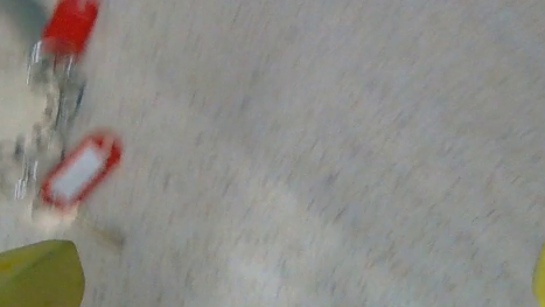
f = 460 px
(1) Align with the red-tagged key near (90, 164): left or right? Tell me briefly.
Solution: Relative to the end effector, the red-tagged key near (90, 164) falls on the left.
(2) Along the viewing direction, how far away is the red-tagged key near (90, 164)? Tell me briefly.
Solution: Along the camera's viewing axis, the red-tagged key near (90, 164) is 9.9 inches out.
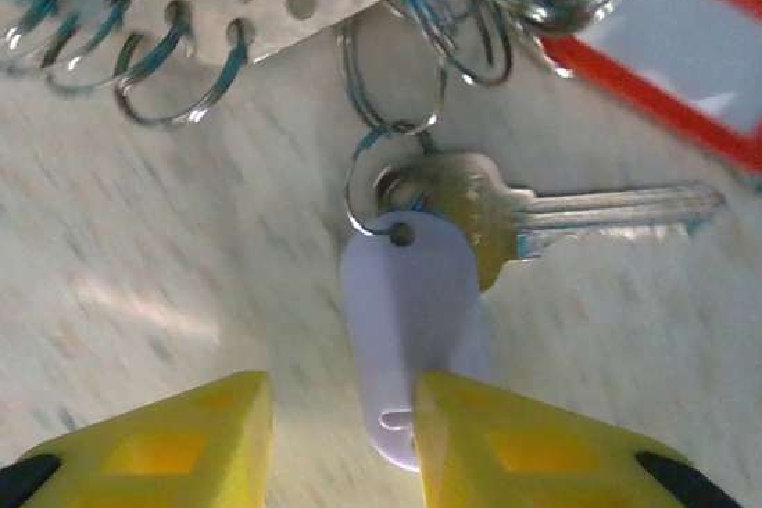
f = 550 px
(3) Align with the key near (510, 224): left or right? Tell me briefly.
Solution: Relative to the end effector, the key near (510, 224) falls on the right.
(4) Along the viewing direction, how far away is the key near (510, 224)? Tell me briefly.
Solution: Along the camera's viewing axis, the key near (510, 224) is 3.4 inches out.
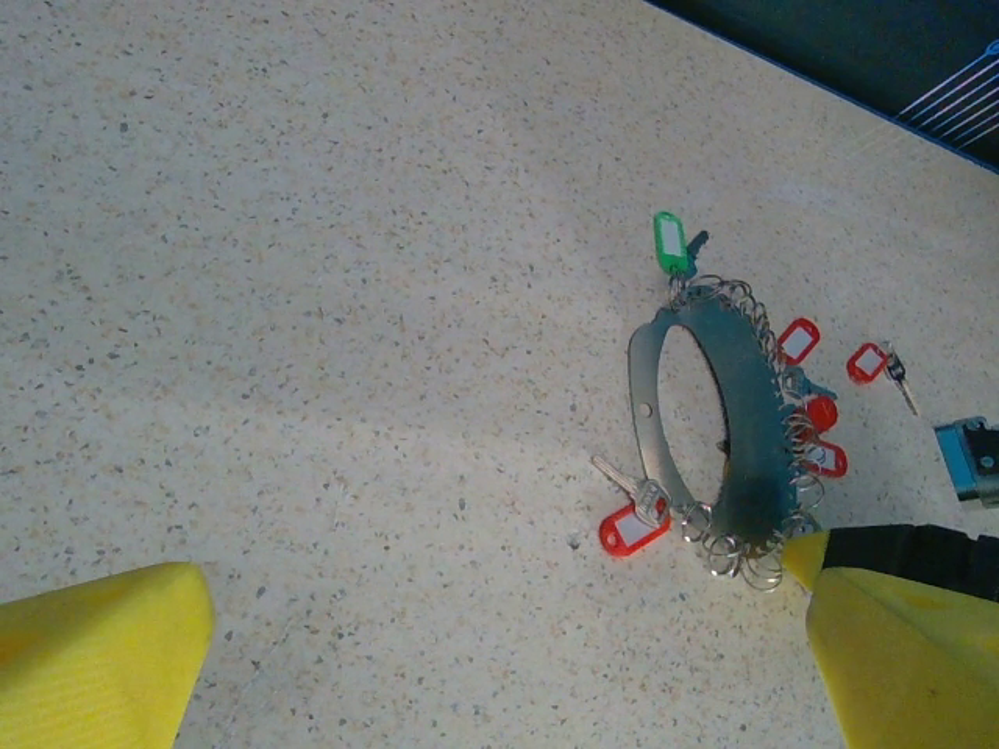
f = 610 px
(5) Align with the green tag near (671, 245): left or right? Tell me briefly.
Solution: Relative to the end effector, the green tag near (671, 245) falls on the right.
(6) Along the viewing direction, how far away is the green tag near (671, 245)? Tell me briefly.
Solution: Along the camera's viewing axis, the green tag near (671, 245) is 16.0 inches out.
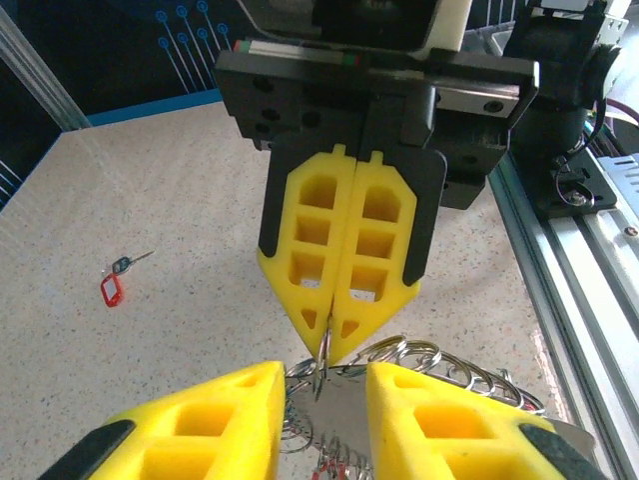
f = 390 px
(7) Align with the red-tagged key near (112, 290): left or right? Tell me briefly.
Solution: Relative to the end effector, the red-tagged key near (112, 290) falls on the left.
(8) Along the viewing direction, how far away is the red-tagged key near (112, 290)? Tell me briefly.
Solution: Along the camera's viewing axis, the red-tagged key near (112, 290) is 17.2 inches out.
